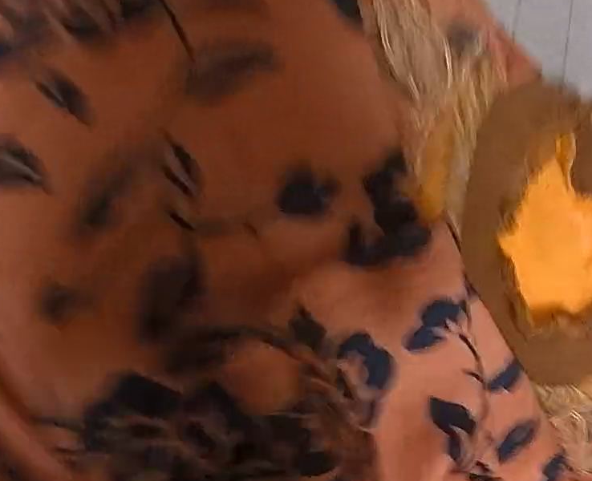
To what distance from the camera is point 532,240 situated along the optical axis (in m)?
0.214

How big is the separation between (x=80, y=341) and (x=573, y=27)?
29.6 centimetres

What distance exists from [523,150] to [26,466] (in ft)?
0.807

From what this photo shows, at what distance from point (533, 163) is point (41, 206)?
203 mm

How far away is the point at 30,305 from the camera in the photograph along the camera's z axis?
0.509 feet

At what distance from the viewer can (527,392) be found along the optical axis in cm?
21.2

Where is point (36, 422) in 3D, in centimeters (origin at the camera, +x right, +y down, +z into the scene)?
(-9.6, 6.1, 15.4)

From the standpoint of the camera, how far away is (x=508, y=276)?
0.211 m

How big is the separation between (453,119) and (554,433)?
168 mm

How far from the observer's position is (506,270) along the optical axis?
0.691 ft

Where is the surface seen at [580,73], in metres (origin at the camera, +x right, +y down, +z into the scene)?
(0.157, -0.105, 0.239)

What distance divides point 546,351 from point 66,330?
214 millimetres

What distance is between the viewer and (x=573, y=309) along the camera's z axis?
222mm

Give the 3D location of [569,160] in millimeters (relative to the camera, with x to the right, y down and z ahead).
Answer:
(131, -45, 215)

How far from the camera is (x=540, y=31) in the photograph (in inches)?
8.96

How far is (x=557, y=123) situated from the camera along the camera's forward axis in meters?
0.209

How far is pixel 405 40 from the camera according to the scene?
0.193 meters

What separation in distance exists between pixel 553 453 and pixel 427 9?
22.9cm
